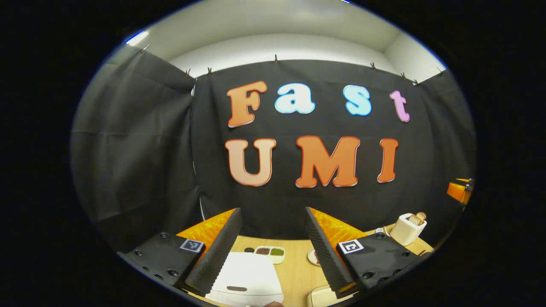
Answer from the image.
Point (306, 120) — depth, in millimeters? Depth: 765 millimeters.
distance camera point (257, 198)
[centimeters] I'd say 85.7 centimeters.
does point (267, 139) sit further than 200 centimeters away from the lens no
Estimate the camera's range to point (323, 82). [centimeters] Roughly 72.4 centimeters.
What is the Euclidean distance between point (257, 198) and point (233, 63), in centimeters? Around 123.1 centimeters, point to point.
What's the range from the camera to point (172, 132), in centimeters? It's roughly 72.4 centimeters from the lens.
